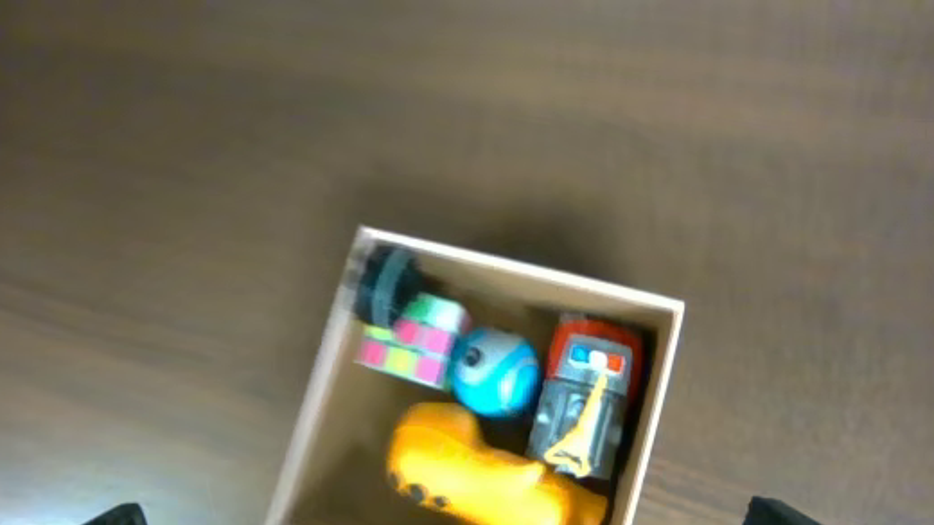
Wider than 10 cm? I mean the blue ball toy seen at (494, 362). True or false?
false
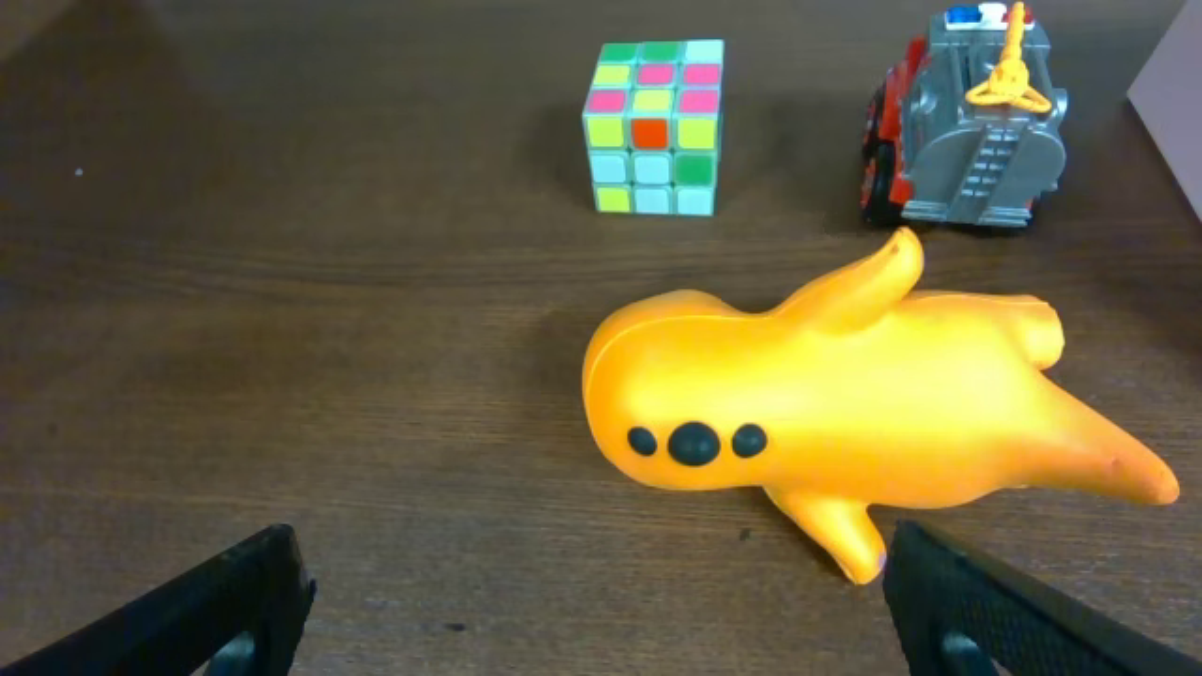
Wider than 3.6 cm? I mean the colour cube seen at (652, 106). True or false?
true
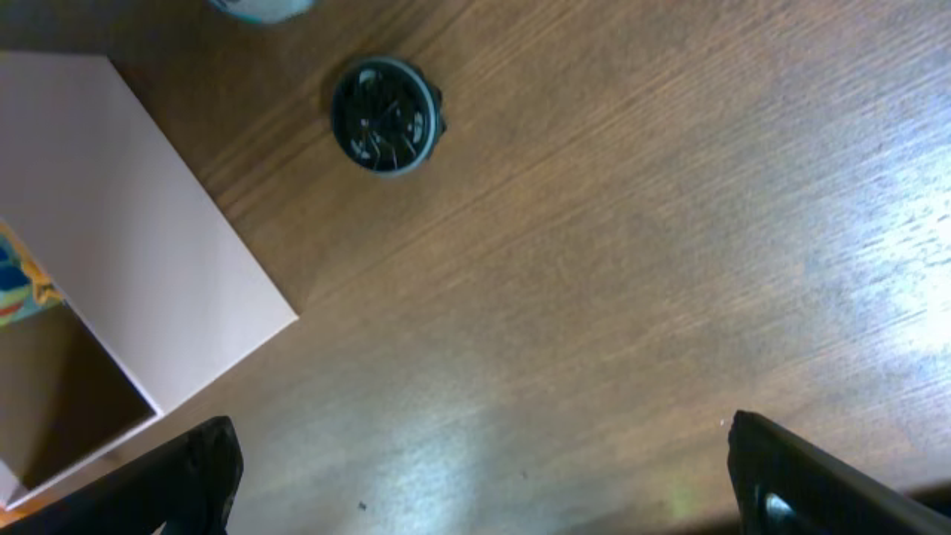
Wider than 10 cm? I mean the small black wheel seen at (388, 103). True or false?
false
